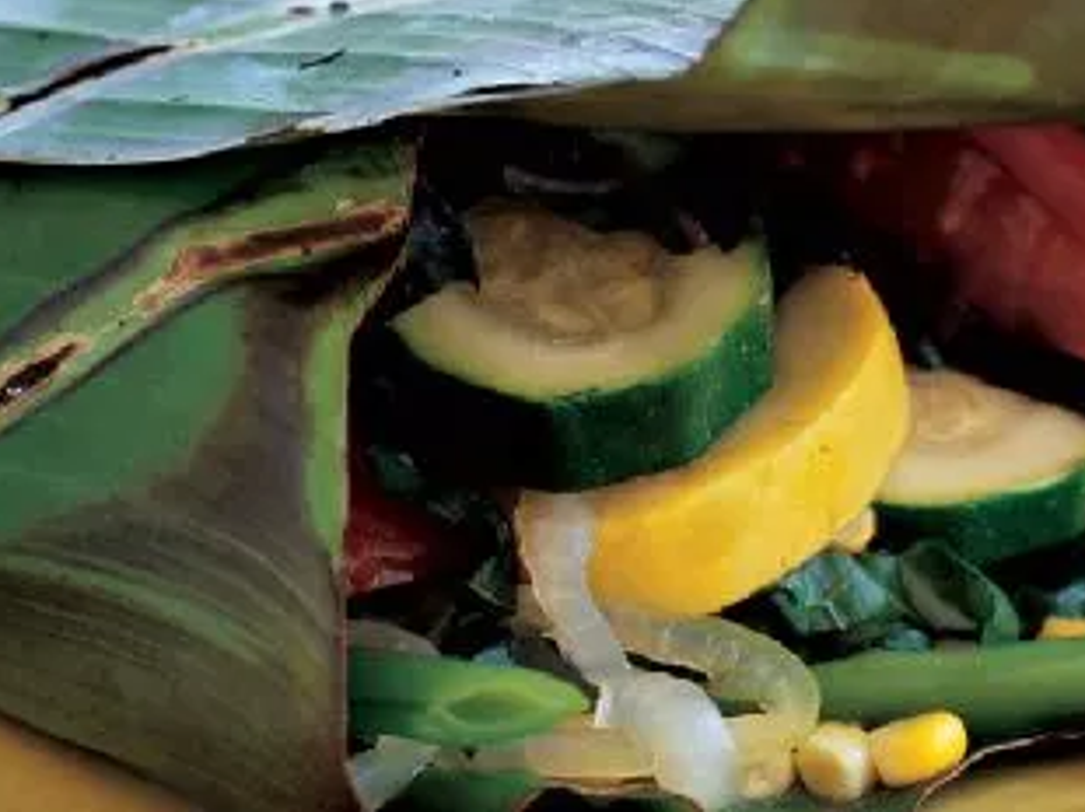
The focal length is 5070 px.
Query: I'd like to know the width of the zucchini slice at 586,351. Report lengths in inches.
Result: 1.6
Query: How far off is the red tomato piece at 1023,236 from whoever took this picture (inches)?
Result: 23.2
